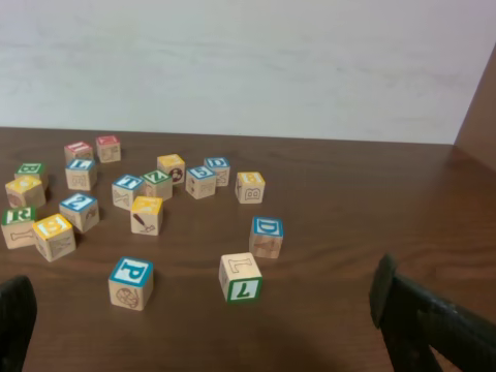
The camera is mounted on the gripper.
- As the camera sees it, on which side, right or left, is the yellow-faced cube at x=148, y=206 free to be touched without a sideways swipe also catching the green-lettered cube at x=240, y=277?
A) right
B) left
- B
- Seen from the camera, does reaching the green-lettered cube at x=240, y=277 from its left put the hand between the yellow-faced cube at x=148, y=206 and the green-lettered cube at x=240, y=277?
A) yes
B) no
- A
